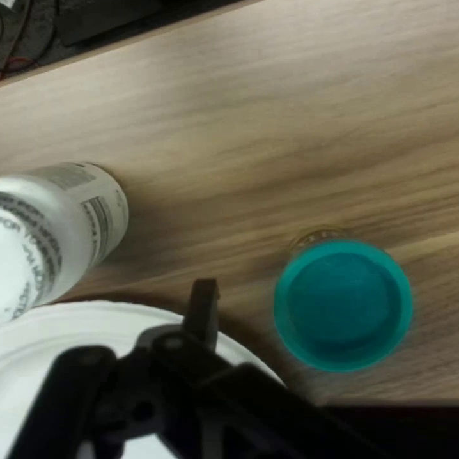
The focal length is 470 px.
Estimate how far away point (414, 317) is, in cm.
22.9
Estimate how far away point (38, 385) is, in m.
0.237
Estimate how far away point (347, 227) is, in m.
0.220
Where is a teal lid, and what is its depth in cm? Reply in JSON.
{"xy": [342, 304], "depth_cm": 17.4}
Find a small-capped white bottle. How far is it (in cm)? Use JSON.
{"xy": [10, 242], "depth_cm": 13.6}
